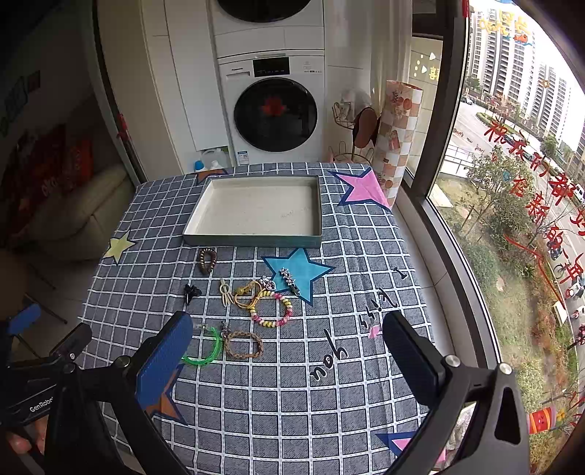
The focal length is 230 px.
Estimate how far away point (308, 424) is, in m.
0.246
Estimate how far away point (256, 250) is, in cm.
44.4
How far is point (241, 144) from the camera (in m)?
1.310
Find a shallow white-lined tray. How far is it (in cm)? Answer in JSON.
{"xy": [251, 212], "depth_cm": 51.1}
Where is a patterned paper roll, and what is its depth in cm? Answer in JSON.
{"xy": [399, 117], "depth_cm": 73.3}
